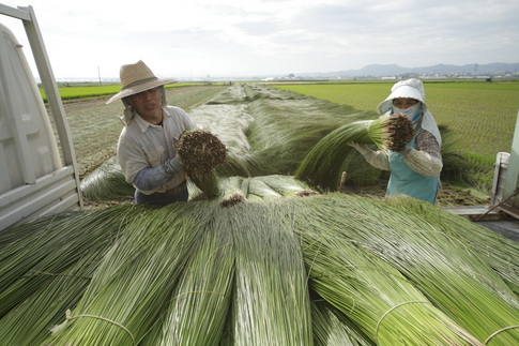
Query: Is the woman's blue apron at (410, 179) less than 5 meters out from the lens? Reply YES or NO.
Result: YES.
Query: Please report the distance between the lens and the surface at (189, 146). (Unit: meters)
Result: 1.613 meters.
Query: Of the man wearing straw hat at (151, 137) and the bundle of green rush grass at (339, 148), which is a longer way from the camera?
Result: The bundle of green rush grass.
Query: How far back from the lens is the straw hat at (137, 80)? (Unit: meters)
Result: 1.847 meters.
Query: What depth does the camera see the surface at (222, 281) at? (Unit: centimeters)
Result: 127.6 centimeters.
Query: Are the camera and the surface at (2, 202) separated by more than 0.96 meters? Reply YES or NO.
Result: YES.
